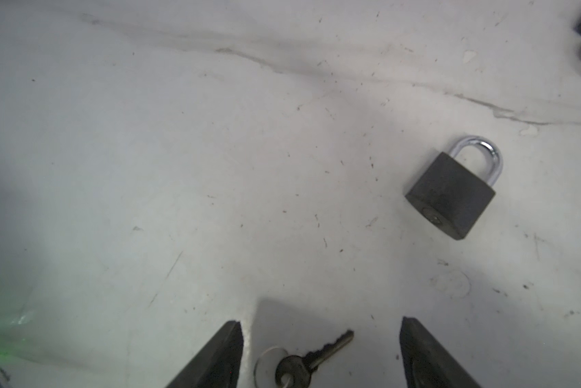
Does shifting the padlock near (449, 195) leftward increase its distance from the gripper? Write 1 for yes and 0 for no.
0
Looking at this photo, which direction (right or left) should the gripper shift to line up with the shackle near (472, 140)?
Right
Which horizontal direction in the frame leads the shackle near (472, 140) to the key near (296, 366)?
Left
